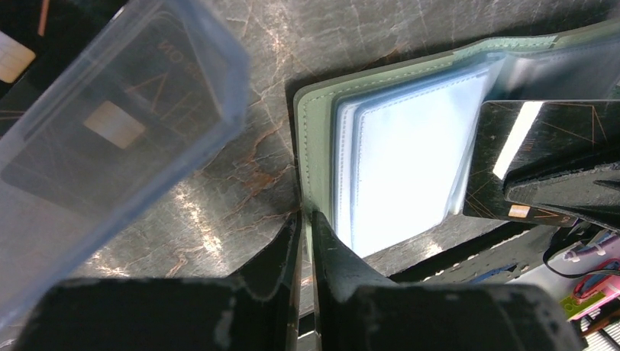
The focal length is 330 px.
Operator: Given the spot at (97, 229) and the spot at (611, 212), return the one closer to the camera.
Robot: the spot at (97, 229)
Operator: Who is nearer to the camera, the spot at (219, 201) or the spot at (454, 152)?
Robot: the spot at (219, 201)
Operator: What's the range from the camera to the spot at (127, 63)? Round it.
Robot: 3 inches
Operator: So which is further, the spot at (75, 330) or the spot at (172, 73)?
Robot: the spot at (172, 73)
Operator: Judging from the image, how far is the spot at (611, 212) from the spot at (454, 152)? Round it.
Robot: 3 inches
